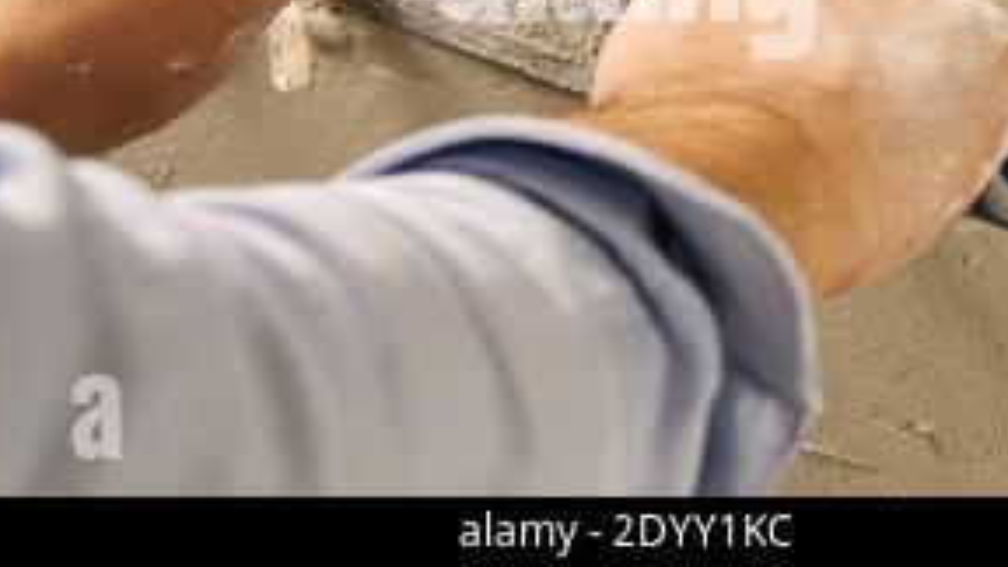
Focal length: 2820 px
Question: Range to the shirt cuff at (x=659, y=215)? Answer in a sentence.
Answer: It's about 64.2 cm away.

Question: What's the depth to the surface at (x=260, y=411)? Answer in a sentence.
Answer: I'd say 57.6 cm.

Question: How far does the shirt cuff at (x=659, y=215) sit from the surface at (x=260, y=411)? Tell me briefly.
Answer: About 11.1 cm, straight-line.

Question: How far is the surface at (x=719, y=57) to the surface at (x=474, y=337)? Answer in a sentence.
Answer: It comes to 15.8 cm.

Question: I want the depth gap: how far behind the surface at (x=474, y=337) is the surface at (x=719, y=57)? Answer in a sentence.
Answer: That's about 13.6 cm.

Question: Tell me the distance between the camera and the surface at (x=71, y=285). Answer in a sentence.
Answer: It's about 56.4 cm away.

